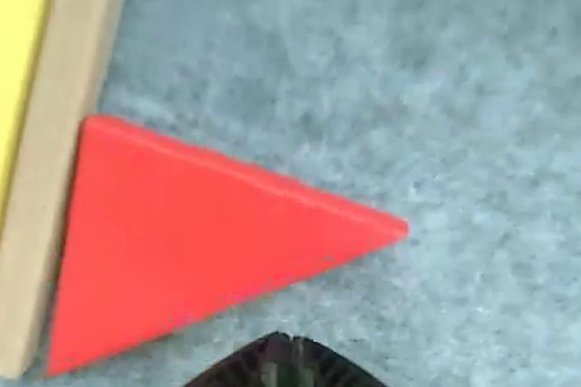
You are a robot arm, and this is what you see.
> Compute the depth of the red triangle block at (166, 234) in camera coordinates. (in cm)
About 12.3 cm.
